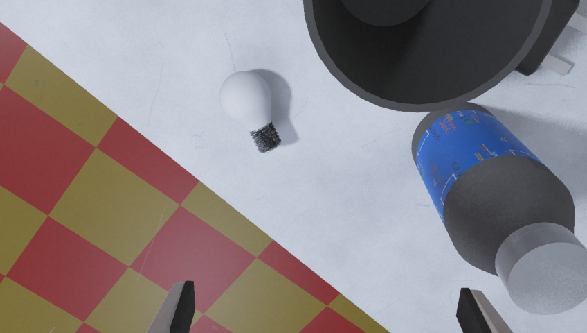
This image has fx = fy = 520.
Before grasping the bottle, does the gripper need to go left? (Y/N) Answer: N
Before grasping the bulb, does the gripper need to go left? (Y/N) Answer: Y
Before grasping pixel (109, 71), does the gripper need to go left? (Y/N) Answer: Y
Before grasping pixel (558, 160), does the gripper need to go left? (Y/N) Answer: N
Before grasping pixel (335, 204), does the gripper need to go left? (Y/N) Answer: N
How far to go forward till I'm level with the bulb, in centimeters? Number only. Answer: 14.3
